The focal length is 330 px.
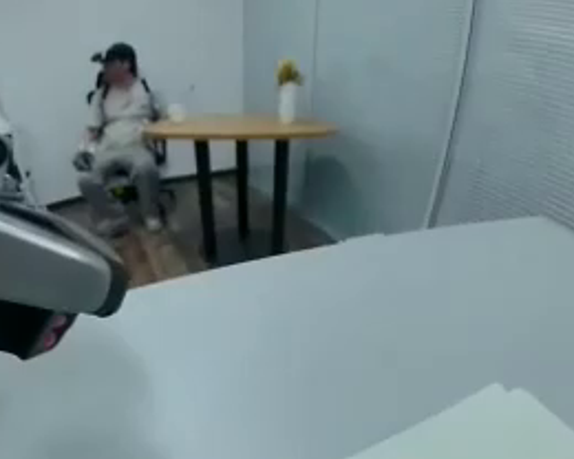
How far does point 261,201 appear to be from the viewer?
9.113 feet

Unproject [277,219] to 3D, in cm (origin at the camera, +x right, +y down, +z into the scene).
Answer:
(-5.2, -5.5, 185.2)

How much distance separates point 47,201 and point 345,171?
2568 millimetres

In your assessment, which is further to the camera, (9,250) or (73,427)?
(73,427)

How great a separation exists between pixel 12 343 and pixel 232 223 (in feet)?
7.338

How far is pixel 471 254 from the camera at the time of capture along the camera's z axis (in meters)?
0.452

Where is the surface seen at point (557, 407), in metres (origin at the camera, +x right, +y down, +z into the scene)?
(0.232, 0.127, 0.211)

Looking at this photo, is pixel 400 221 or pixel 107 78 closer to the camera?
pixel 400 221

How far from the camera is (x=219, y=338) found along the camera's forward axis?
263mm

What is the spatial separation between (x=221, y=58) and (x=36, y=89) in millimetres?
1522

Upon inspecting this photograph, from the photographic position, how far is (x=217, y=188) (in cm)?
310.4

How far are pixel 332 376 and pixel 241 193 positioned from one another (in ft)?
6.415

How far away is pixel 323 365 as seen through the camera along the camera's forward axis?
9.58 inches

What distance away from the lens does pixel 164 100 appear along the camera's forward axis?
287.1 cm

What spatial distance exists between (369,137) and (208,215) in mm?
928

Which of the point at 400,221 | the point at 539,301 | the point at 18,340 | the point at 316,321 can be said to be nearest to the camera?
the point at 18,340

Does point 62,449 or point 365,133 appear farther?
point 365,133

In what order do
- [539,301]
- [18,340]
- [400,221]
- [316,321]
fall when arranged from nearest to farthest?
[18,340]
[316,321]
[539,301]
[400,221]

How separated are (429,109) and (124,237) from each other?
1.906 metres

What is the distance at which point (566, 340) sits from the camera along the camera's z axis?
0.295 m

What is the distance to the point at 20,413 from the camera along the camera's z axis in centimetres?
17.3

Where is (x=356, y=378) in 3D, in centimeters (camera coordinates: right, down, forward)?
(5.4, 10.9, 23.2)

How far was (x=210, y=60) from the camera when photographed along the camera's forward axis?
288.5 centimetres
